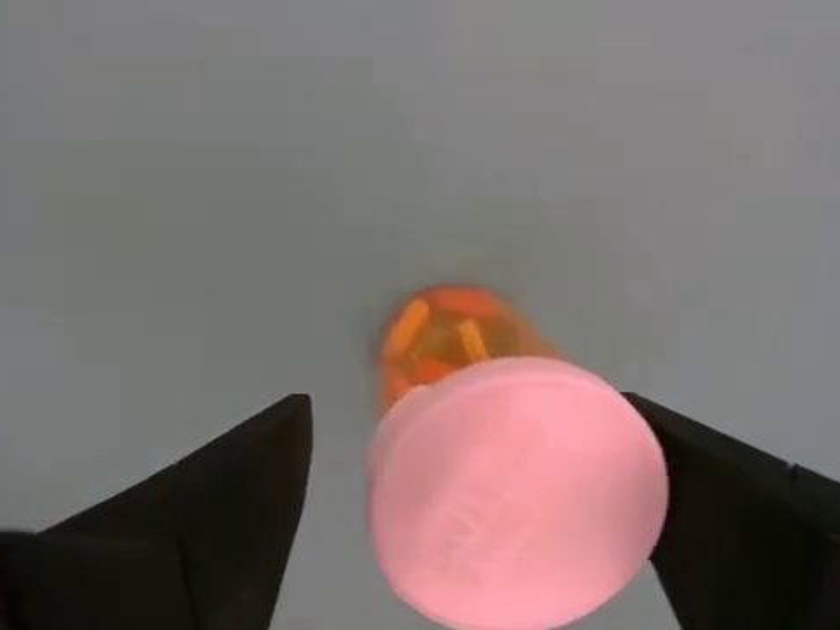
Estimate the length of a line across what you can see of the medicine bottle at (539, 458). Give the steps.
True size ≈ 4.2 cm
Edges: (368, 458), (662, 458)
Size in the image = 662 - 368 = 294 px
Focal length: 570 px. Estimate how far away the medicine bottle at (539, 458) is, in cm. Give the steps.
Depth = focal length * true size / size in the image = 570 * 4.2 / 294 = 8.1 cm
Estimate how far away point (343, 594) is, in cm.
16.5
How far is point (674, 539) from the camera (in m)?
0.084
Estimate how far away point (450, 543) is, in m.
0.082
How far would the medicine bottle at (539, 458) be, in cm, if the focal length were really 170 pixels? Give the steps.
Depth = focal length * true size / size in the image = 170 * 4.2 / 294 = 2.4 cm
